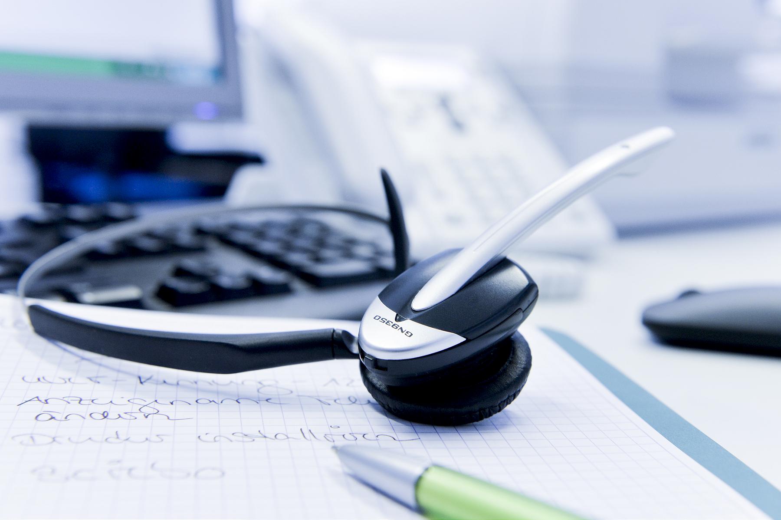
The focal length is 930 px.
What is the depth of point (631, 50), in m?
0.657
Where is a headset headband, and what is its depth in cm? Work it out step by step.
Position in the image: (201, 342)
Edges: (30, 320), (405, 267)
Size in the image = √((405 - 30)² + (320 - 267)²) = 379 px
True size ≈ 11.7 cm
Distance = focal length · true size / size in the image = 930 · 11.7 / 379 = 28.7 cm
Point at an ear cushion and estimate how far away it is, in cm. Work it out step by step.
Position in the image: (456, 391)
Edges: (382, 407), (528, 376)
Size in the image = √((528 - 382)² + (407 - 376)²) = 149 px
True size ≈ 4.4 cm
Distance = focal length · true size / size in the image = 930 · 4.4 / 149 = 27.5 cm
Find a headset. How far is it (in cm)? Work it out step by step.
Position in the image: (402, 328)
Edges: (37, 333), (669, 140)
Size in the image = √((669 - 37)² + (333 - 140)²) = 661 px
True size ≈ 20.0 cm
Distance = focal length · true size / size in the image = 930 · 20.0 / 661 = 28.1 cm
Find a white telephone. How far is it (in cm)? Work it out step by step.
Position in the image: (400, 134)
Edges: (247, 78), (612, 231)
Size in the image = √((612 - 247)² + (231 - 78)²) = 396 px
True size ≈ 24.5 cm
Distance = focal length · true size / size in the image = 930 · 24.5 / 396 = 57.5 cm
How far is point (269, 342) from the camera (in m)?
0.283
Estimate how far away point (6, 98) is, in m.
0.464
